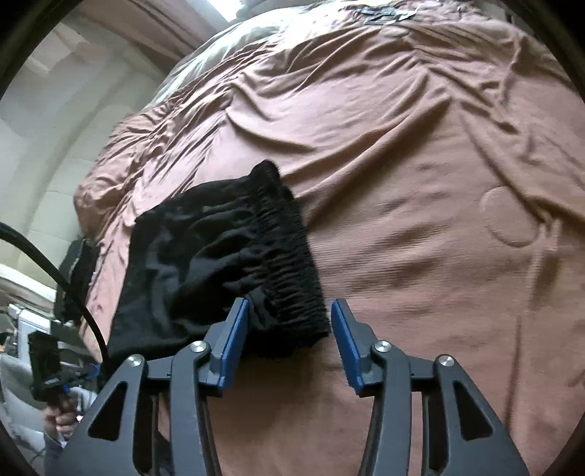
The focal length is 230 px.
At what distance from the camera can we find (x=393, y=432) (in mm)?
41

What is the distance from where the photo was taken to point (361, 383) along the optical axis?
0.211ft

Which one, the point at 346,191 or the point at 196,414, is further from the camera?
the point at 346,191

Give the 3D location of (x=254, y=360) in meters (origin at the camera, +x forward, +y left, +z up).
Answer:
(0.178, 0.029, -0.095)

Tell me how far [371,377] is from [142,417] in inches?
2.99

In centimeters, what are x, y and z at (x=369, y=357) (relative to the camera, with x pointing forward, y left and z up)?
(7.4, -2.9, -4.0)

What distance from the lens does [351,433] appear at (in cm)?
11.7

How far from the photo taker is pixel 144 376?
60mm

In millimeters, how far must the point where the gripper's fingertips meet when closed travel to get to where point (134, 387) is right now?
93

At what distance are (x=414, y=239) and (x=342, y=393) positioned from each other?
0.386 ft

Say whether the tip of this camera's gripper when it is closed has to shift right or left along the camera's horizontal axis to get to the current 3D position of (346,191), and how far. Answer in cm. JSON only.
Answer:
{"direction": "right", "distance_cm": 4.7}

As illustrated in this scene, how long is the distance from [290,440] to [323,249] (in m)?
0.155

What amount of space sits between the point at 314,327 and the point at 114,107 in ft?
5.149

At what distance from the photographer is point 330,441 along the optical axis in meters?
0.121

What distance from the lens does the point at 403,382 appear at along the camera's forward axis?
5.7 centimetres

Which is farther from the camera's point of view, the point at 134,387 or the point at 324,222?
the point at 324,222

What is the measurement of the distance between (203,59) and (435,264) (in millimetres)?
1035

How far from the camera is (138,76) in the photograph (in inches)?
38.45

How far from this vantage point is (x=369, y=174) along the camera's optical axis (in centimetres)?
18.6

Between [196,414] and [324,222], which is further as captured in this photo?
[324,222]

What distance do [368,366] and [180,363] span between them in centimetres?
6.6

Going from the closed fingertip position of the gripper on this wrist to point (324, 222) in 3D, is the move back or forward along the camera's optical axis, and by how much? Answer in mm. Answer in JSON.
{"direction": "forward", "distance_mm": 65}

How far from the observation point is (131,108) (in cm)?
97.8

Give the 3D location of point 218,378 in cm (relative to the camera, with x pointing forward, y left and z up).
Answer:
(6.7, 2.4, -4.4)

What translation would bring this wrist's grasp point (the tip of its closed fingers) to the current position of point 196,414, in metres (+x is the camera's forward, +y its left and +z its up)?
(-0.082, 0.026, -0.009)
